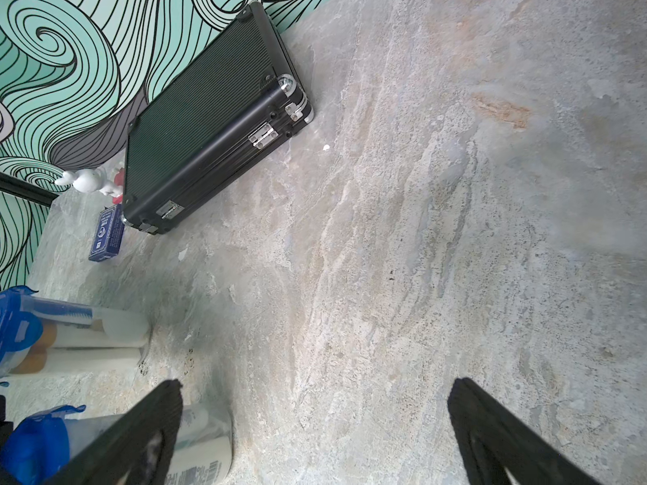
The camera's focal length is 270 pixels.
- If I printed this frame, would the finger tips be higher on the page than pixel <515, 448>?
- yes
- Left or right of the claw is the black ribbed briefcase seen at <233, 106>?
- left
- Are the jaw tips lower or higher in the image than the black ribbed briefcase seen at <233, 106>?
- lower
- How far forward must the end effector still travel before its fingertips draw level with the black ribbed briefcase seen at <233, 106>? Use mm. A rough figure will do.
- 303 millimetres
